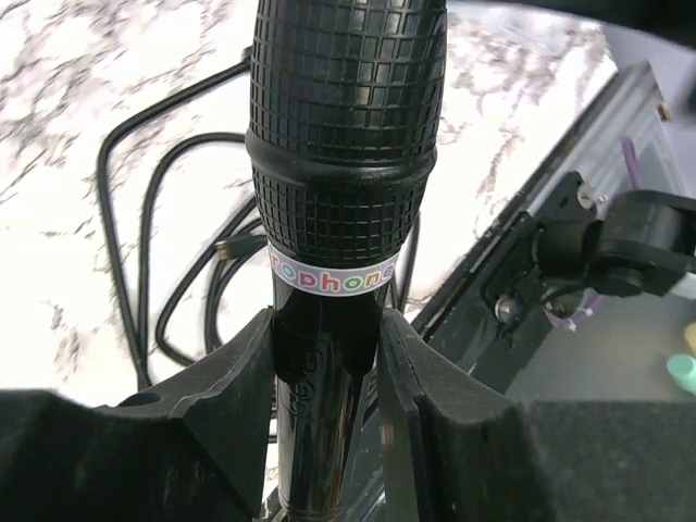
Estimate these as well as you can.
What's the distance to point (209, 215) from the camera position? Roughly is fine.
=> 30 centimeters from the camera.
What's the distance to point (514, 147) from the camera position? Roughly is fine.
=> 45 centimeters from the camera.
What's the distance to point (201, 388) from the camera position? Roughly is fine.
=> 8 centimeters from the camera.
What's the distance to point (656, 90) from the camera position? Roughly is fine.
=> 56 centimeters from the camera.
